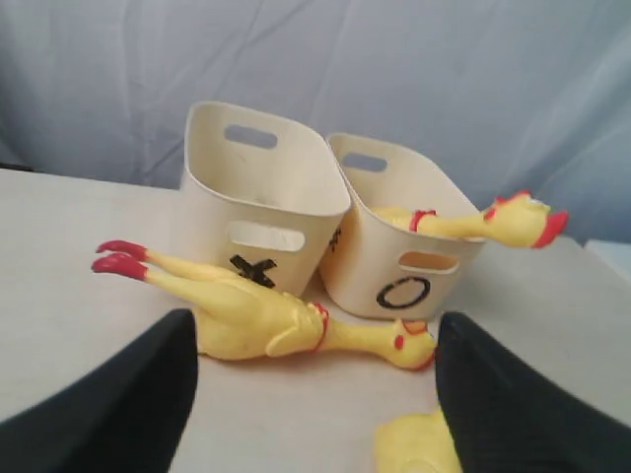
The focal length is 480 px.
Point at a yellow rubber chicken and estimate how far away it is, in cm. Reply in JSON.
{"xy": [246, 320], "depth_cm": 44.0}
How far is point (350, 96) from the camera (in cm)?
84.3
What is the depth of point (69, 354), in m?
0.430
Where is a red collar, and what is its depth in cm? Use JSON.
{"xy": [318, 305], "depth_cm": 50.5}
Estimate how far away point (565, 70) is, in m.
0.924
